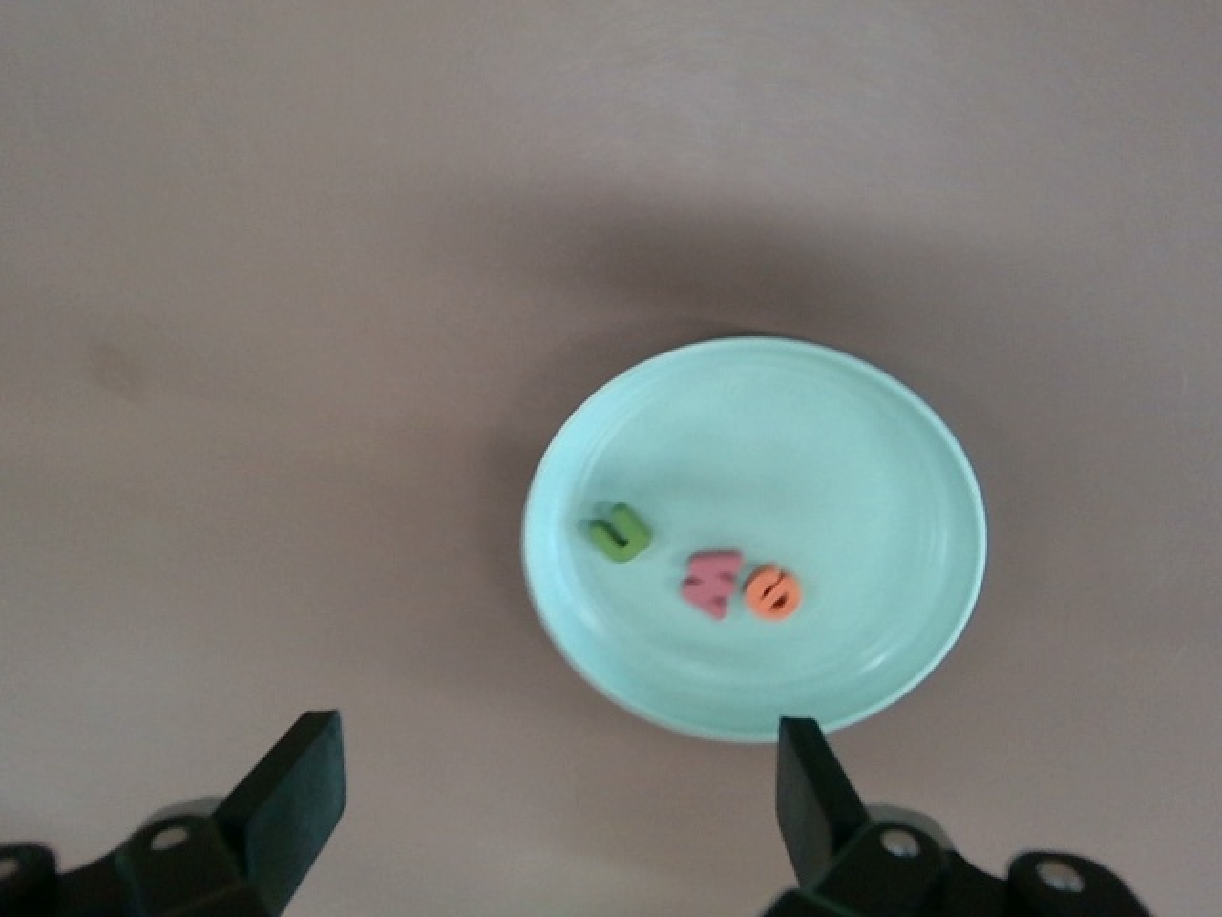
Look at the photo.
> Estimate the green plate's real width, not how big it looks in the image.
8 in
